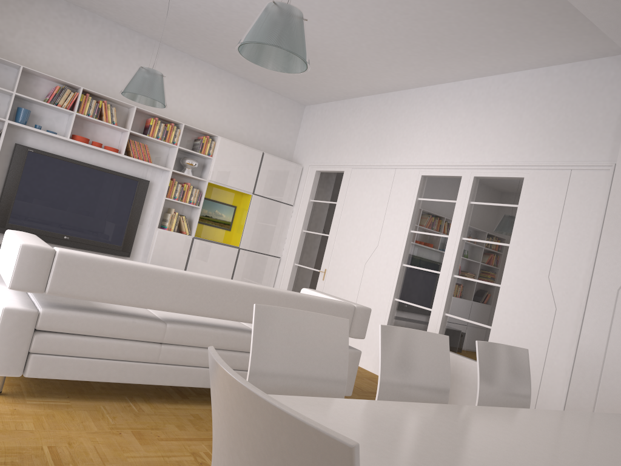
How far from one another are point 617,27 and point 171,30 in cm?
503

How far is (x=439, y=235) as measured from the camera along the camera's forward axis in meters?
5.95

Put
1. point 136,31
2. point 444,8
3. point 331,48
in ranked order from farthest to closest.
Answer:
point 136,31
point 331,48
point 444,8

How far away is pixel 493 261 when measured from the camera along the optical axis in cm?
532

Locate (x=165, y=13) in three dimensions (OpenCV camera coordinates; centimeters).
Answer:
(-170, -244, 630)

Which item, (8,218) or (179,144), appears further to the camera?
(179,144)

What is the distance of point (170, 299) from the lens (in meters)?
3.40

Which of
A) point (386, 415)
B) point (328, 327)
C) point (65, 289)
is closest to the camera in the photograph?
point (386, 415)

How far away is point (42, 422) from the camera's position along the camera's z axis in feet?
9.05

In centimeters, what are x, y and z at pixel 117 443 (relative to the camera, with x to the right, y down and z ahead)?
(-97, 112, 272)

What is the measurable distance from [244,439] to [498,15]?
455cm

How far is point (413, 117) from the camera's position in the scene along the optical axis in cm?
667

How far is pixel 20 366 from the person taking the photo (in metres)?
2.96

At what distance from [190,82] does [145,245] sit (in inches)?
94.6

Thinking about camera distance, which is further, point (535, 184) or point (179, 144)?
point (179, 144)

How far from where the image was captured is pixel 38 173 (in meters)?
6.54

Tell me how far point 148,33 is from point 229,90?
1.41 m

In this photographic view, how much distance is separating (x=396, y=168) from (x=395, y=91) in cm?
111

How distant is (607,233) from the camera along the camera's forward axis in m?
4.29

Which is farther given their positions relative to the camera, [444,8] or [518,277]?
[518,277]

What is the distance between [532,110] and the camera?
5311 millimetres

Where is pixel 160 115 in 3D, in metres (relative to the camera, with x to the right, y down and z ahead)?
(-1.99, -1.40, 7.11)

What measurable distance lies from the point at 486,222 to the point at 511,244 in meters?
0.42
